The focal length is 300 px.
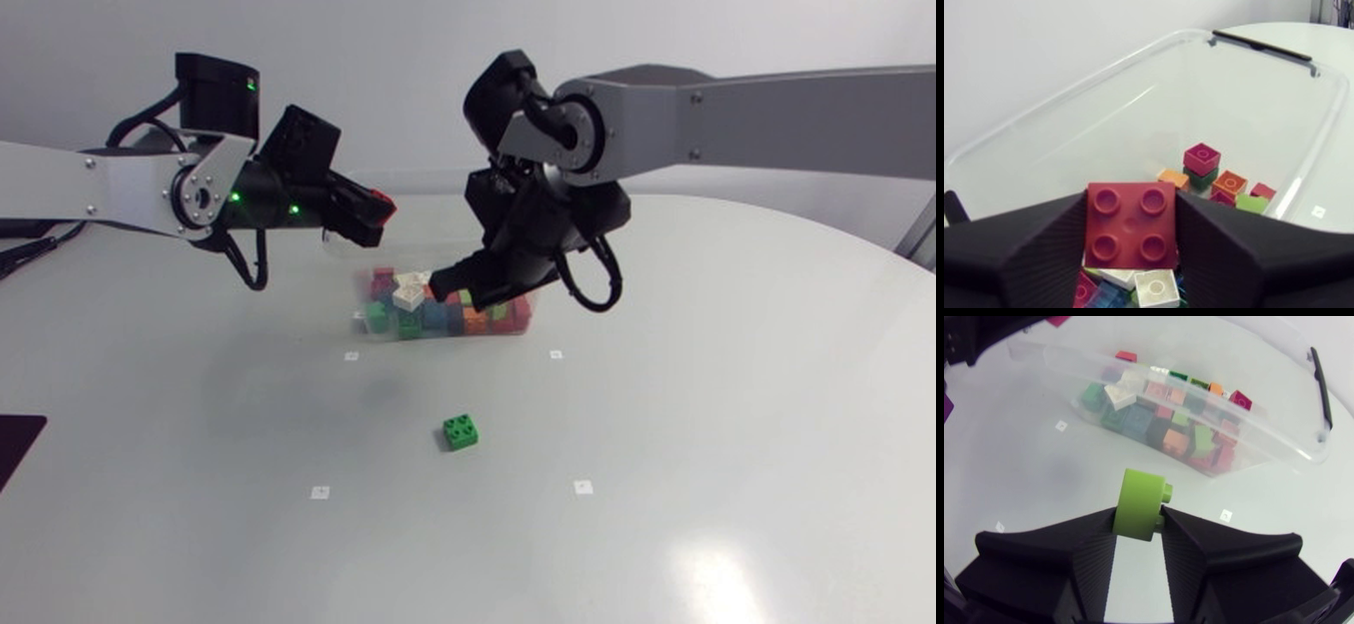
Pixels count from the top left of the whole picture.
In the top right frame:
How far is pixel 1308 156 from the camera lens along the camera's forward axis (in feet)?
0.507

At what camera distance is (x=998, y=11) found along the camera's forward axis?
1.305 ft

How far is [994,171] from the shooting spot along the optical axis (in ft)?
0.671

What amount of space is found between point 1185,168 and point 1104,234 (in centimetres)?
27.1

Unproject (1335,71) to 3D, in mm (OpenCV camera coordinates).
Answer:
(161, -65, 219)

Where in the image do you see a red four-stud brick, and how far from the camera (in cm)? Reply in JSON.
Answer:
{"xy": [1131, 222], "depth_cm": 9.9}

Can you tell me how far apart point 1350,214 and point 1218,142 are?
19.4 centimetres

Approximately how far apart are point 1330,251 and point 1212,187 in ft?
1.028

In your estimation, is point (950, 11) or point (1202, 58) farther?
point (950, 11)

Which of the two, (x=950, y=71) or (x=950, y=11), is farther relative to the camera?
(x=950, y=71)

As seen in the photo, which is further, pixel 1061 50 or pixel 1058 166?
pixel 1061 50

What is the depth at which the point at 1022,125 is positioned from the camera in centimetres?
21.2

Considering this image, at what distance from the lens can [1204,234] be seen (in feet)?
0.242

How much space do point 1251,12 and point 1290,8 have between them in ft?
1.134

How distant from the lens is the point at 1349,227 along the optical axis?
0.985 ft

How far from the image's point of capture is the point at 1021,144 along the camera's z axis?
21.5cm

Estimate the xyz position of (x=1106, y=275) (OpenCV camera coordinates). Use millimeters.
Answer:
(-36, 107, 252)

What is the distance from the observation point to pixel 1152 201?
0.338 ft
